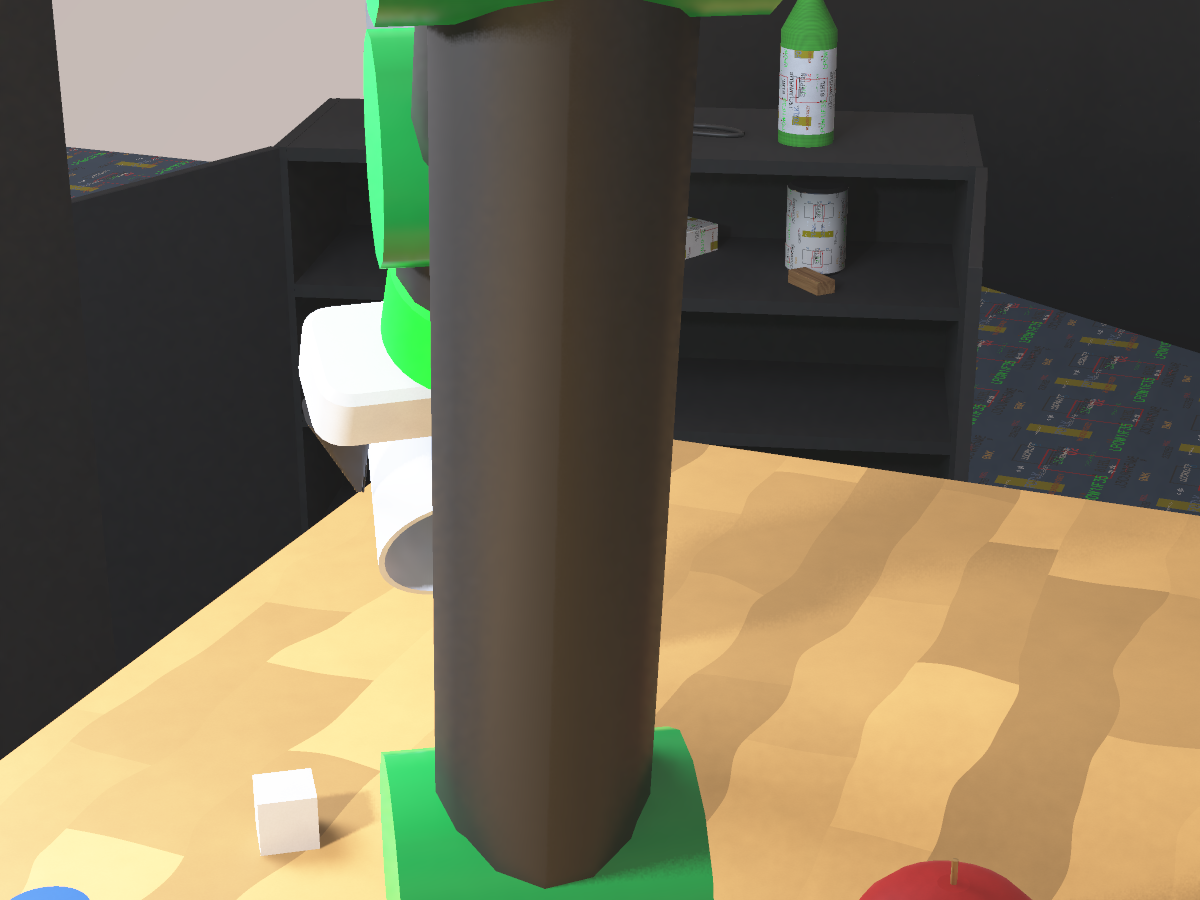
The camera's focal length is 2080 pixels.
Is the gap between the camera and the cube at <286, 811> smaller than 2 feet? True or false?
=> false
Compute the norm of the vector from point <782, 286> to the cube at <286, 811>. (Unit: feet)
=> 5.5 feet
Out of point <782, 286> and point <429, 593>, which is closer in?
=> point <429, 593>
Please tell me the depth of point <265, 576> as seen from the camera. (Unit: feet)
=> 4.0 feet
In this photo, does point <756, 587> lie less than 5 feet from the point the shot was taken from? True or false?
=> true
At what distance from the camera does point <291, 799> appear, in feet?
=> 3.0 feet
How far away from the viewer does point <891, 338> sit, in feet?
=> 9.0 feet
